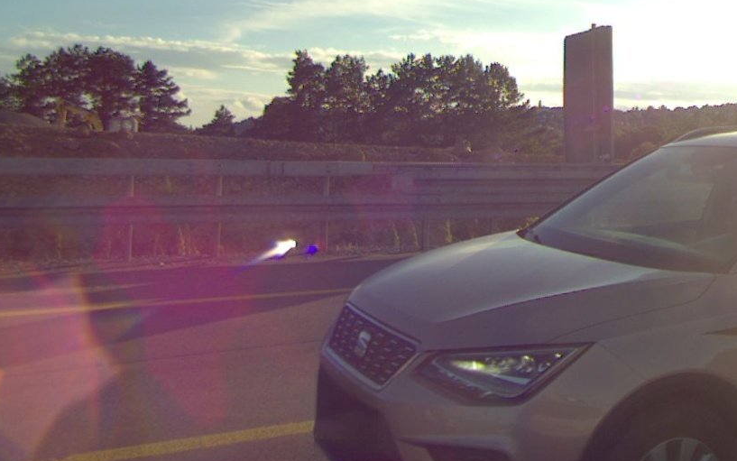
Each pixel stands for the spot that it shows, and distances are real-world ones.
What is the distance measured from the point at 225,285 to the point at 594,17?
23.7ft

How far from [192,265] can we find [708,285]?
7.38m

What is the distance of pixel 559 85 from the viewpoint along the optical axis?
13844mm

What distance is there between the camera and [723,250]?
11.4 feet

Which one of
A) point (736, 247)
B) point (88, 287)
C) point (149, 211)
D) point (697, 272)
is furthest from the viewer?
point (149, 211)

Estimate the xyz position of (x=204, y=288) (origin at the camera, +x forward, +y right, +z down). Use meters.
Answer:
(8.50, -1.42, 0.47)

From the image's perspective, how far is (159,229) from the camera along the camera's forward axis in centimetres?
1699

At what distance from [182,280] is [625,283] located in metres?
6.23

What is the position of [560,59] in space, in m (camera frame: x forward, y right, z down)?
(13.86, 3.06, -2.63)

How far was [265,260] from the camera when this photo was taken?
10175 mm

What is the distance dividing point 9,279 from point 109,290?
4.09 ft

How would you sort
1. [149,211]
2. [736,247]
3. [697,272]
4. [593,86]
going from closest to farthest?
[697,272]
[736,247]
[149,211]
[593,86]

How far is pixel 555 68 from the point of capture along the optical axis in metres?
13.7

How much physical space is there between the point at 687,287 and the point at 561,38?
1121cm

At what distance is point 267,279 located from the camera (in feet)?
29.1

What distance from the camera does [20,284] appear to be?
879cm

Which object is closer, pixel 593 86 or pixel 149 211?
pixel 149 211

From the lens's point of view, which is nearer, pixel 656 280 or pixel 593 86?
pixel 656 280

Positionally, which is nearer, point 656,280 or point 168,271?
point 656,280

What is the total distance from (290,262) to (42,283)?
2383 millimetres

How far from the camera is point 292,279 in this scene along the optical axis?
29.1 feet

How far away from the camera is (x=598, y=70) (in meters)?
12.9

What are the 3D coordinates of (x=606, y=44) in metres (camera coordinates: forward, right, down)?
(12.85, 3.56, -2.67)
